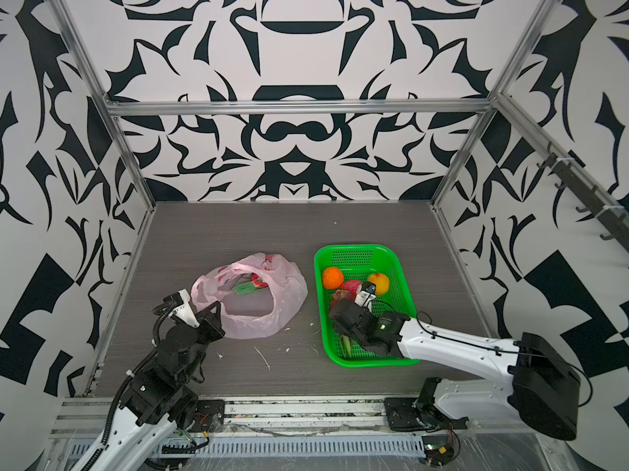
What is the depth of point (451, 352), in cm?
50.5
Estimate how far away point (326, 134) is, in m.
1.061
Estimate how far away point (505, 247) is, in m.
0.915
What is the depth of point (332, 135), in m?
1.061
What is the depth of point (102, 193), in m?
0.973
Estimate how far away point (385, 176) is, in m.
1.204
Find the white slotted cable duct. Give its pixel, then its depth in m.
(373, 445), 0.716 m
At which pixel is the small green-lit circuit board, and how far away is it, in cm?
(439, 450), 71.3 cm
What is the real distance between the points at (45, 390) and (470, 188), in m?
1.388
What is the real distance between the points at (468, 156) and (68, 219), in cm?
130.2
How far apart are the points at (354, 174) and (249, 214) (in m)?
0.458
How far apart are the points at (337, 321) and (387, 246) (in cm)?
41.6
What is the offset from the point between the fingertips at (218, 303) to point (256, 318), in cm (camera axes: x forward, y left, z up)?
-0.7, -9.8, -3.6
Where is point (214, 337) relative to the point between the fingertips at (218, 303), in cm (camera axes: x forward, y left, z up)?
-8.8, -0.9, -5.6
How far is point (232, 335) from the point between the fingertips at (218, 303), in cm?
12.6
